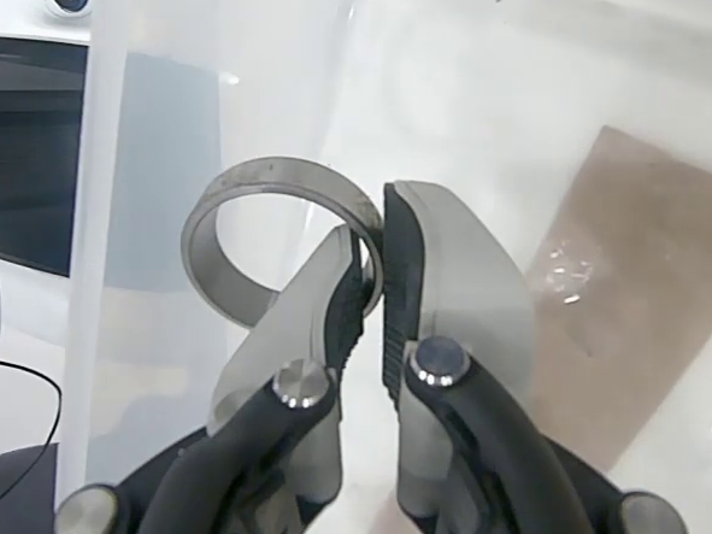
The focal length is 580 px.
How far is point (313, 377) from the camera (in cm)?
8.8
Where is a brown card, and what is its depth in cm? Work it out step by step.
Position in the image: (654, 292)
Edges: (544, 239), (703, 345)
Apparent size = sqrt((703 - 544)^2 + (345 - 239)^2) = 191 px
Actual size: about 6.0 cm
Distance = focal length * actual size / apparent size = 580 * 6.0 / 191 = 18.2 cm
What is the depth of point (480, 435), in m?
0.079
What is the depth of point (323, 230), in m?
0.234
